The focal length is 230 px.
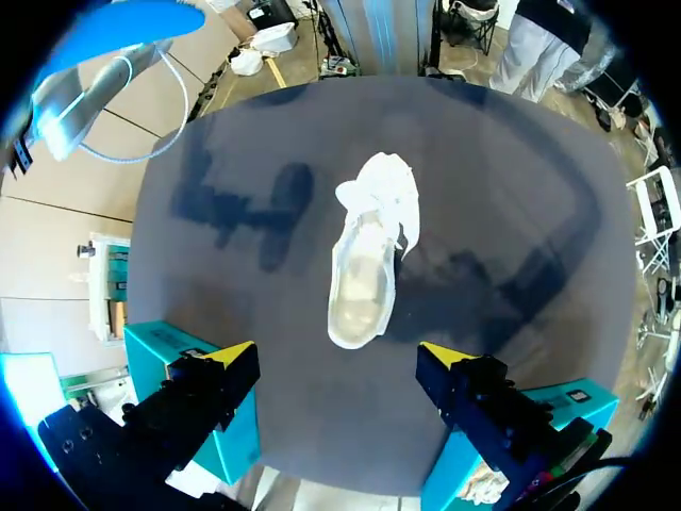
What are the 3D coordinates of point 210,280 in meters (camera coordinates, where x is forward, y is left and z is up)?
(0.442, 0.286, -0.044)

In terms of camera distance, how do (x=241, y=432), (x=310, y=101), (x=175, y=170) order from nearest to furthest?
(x=241, y=432)
(x=310, y=101)
(x=175, y=170)

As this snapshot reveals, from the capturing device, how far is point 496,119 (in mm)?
310

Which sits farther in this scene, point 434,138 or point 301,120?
point 301,120

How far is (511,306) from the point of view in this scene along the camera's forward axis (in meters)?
0.29

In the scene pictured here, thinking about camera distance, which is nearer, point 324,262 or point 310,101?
point 324,262

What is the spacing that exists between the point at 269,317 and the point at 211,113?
0.63m

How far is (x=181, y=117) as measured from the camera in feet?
4.85

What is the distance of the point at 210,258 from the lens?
1.465ft

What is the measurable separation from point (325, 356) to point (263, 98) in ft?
2.02

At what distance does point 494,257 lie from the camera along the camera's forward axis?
30.7 centimetres

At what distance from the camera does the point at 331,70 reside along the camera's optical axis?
83.5cm

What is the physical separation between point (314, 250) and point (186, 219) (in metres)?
0.38

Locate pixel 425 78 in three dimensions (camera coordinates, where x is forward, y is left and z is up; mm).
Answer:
(350, -193, 406)

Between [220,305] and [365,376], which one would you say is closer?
[365,376]

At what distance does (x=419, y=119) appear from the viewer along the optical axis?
1.150 feet

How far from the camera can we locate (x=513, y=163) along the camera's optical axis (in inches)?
11.83

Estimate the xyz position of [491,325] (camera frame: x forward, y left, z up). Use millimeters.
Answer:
(300, -252, -107)

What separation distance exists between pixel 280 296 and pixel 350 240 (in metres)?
0.19

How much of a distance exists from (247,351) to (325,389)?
33.2cm

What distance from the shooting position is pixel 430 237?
13.27 inches

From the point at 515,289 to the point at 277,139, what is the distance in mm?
546

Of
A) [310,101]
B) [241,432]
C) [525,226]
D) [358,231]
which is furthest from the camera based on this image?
[310,101]
